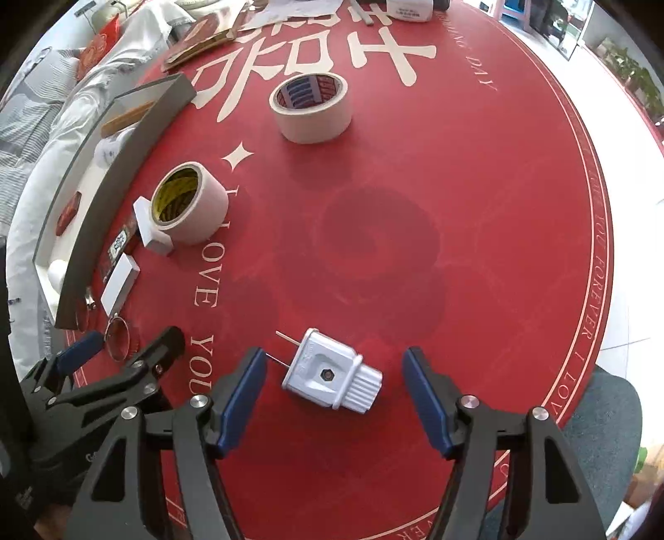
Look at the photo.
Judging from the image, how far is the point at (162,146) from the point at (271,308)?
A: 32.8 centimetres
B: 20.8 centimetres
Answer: B
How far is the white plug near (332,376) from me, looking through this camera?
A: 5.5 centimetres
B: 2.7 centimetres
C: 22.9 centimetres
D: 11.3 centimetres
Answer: D
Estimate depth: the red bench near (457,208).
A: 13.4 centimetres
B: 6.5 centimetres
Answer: A
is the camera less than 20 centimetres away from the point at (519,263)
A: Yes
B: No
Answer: A
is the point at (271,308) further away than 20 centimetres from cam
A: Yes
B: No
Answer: B
